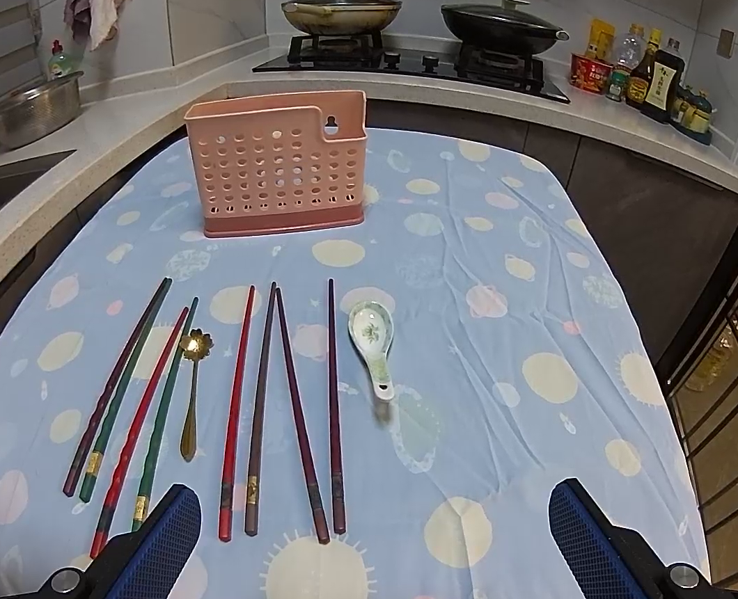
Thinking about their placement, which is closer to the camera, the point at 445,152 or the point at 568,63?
the point at 445,152

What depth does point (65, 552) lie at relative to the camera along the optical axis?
7.86 inches

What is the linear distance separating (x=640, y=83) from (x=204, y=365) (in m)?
1.33

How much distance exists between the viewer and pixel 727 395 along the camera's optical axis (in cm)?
86.8

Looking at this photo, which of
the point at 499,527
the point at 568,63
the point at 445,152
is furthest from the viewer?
the point at 568,63

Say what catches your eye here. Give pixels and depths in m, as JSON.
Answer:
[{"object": "blue dotted tablecloth", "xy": [514, 332], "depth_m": 0.370}, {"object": "gold flower spoon", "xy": [192, 388], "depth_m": 0.313}, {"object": "white ceramic spoon", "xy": [373, 339], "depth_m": 0.355}, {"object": "pink perforated utensil holder", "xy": [279, 167], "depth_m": 0.428}]

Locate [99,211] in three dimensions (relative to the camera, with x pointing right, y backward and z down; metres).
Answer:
(-0.389, -0.534, -0.143)

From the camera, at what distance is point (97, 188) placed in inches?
21.93

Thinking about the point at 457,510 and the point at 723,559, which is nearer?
the point at 457,510

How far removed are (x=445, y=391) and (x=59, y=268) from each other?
1.514 feet

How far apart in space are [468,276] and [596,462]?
219 mm

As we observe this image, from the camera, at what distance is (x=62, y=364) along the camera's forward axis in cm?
32.3

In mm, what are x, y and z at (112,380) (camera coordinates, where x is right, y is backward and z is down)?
(-217, -313, 60)

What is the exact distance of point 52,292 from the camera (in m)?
0.40

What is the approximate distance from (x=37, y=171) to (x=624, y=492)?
89.3 centimetres

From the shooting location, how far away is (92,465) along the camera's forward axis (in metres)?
0.25

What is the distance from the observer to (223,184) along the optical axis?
431 mm

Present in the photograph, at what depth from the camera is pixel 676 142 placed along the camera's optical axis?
0.81m
